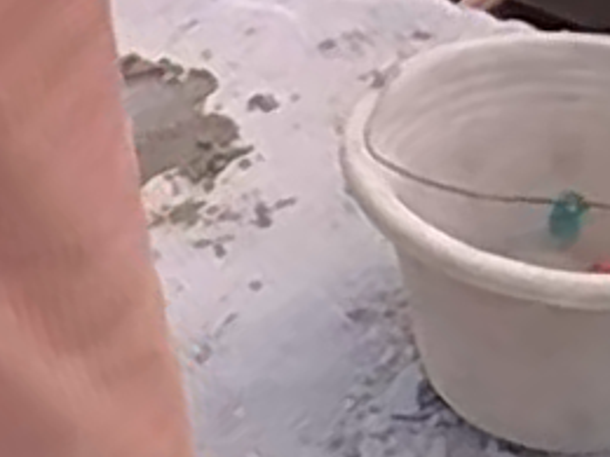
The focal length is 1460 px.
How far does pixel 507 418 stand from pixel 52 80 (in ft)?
1.754

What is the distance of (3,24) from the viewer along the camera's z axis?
0.274 meters

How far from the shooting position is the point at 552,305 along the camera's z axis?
69.2cm

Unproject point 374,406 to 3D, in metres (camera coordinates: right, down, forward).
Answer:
(0.041, 0.106, 0.867)

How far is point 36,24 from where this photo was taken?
11.02 inches

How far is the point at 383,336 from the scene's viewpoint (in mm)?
914

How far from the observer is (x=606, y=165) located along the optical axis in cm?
90.3

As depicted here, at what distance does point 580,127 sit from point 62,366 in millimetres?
644

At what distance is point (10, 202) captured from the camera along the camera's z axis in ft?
0.968

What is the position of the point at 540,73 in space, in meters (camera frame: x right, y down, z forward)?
(0.141, -0.093, 0.868)

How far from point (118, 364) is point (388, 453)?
20.92 inches

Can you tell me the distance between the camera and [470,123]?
2.926 ft

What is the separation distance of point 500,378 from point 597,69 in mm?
220

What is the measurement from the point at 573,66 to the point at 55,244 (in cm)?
61.1

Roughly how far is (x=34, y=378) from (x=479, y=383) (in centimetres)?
49.7

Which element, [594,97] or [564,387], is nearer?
[564,387]

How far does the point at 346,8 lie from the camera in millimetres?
1177

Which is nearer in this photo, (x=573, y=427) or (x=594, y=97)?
(x=573, y=427)

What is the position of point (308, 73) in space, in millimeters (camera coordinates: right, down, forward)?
(3, -119, 1123)

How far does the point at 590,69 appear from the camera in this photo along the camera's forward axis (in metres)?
0.871
